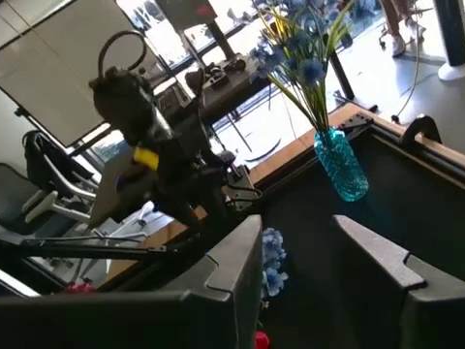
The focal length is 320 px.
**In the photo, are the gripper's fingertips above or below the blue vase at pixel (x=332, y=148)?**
below

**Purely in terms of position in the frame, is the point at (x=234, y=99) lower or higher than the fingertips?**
higher

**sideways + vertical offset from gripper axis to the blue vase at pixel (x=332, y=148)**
8.3 centimetres to the right and 8.3 centimetres down

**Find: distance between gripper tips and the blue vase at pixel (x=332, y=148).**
around 40.5 centimetres

